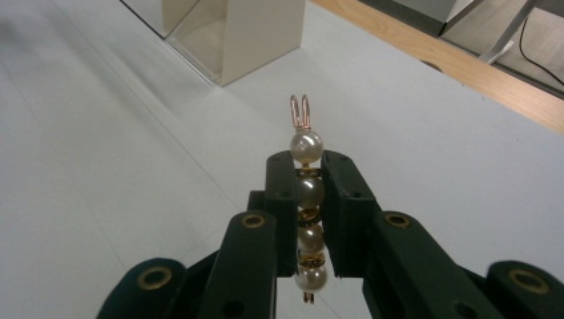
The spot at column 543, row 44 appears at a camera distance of 151.4 cm.
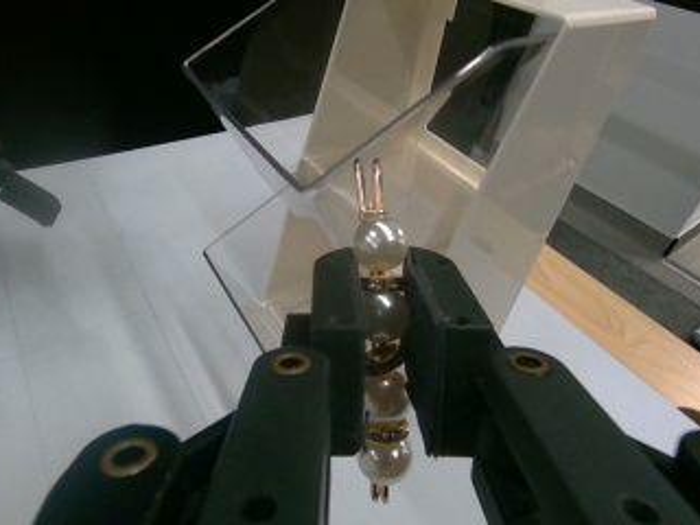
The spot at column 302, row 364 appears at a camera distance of 7.1 cm.
